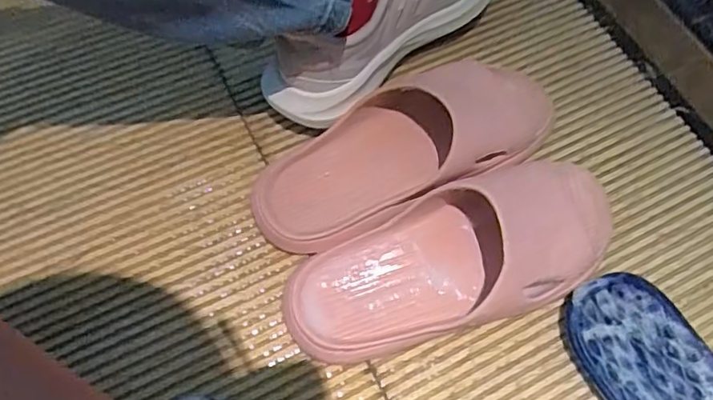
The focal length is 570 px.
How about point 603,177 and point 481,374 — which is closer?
point 481,374

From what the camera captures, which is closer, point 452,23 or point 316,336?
point 316,336

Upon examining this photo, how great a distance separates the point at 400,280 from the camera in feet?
1.400

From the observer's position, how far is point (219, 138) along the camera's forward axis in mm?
482

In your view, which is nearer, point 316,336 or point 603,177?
point 316,336

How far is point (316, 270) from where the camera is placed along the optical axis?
1.377ft

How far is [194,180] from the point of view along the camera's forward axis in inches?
18.39

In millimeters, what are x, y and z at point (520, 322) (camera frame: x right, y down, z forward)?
(123, 91, 430)

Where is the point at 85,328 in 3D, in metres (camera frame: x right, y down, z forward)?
(-0.192, 0.091, 0.408)

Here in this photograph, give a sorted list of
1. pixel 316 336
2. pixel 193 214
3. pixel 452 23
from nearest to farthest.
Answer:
1. pixel 316 336
2. pixel 193 214
3. pixel 452 23

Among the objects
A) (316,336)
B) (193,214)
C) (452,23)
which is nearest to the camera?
(316,336)

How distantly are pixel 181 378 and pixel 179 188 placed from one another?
149 millimetres

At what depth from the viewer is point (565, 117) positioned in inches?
20.22

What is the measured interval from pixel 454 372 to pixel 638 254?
0.592 ft

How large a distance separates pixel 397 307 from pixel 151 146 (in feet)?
0.793

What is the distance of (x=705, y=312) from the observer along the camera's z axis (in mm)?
441

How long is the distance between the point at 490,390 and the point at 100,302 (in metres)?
0.288

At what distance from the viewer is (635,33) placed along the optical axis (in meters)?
0.582

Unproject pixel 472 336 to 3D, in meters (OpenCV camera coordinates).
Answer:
(0.085, 0.101, 0.423)

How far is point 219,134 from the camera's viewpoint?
1.588 feet

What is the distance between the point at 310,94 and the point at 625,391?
1.043 ft

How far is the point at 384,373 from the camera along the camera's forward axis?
40.9 centimetres

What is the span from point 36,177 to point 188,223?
134 mm
